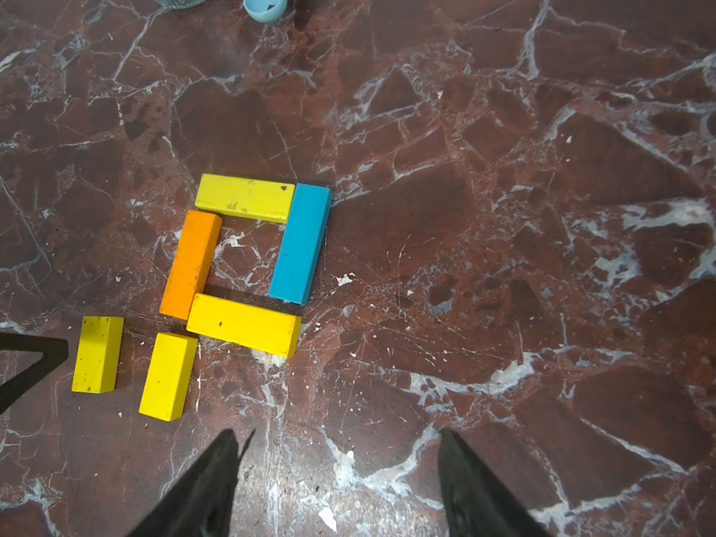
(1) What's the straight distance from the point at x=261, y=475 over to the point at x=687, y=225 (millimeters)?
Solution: approx. 343 mm
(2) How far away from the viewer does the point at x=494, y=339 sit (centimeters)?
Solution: approx. 22.4 cm
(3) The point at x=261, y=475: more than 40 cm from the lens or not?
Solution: nope
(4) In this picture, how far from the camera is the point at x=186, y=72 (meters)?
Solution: approx. 0.303 m
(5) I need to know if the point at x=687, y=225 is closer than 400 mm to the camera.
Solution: yep
